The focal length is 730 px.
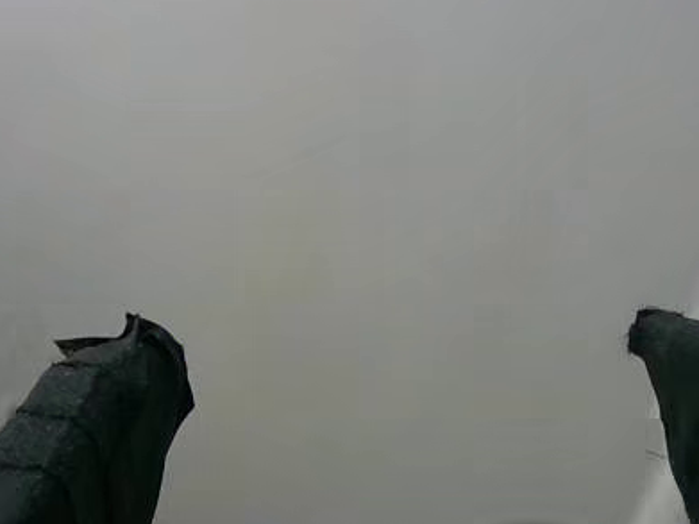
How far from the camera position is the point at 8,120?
2.618 ft

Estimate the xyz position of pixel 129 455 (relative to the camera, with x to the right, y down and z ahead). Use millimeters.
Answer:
(-25, 22, 81)

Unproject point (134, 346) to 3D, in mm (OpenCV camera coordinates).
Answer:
(-26, 10, 90)

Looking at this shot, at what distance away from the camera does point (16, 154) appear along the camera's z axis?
2.597 feet

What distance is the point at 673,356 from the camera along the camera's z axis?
9.3 cm

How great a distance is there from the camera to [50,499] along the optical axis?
64 millimetres

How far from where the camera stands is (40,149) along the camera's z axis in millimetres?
782

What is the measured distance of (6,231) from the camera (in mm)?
790

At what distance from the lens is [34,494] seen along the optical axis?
0.063 m

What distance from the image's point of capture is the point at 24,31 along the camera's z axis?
0.796 m

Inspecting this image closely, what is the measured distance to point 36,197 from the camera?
77.8 centimetres
